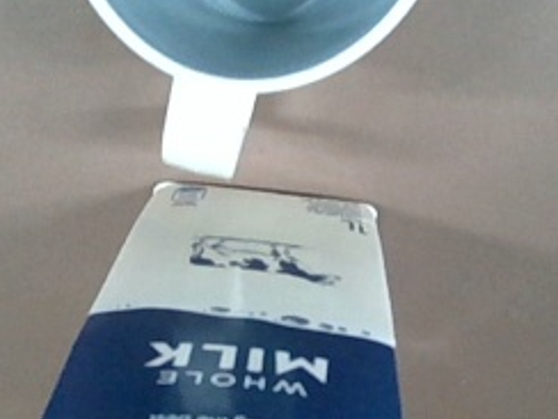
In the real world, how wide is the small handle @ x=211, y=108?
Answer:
19 millimeters
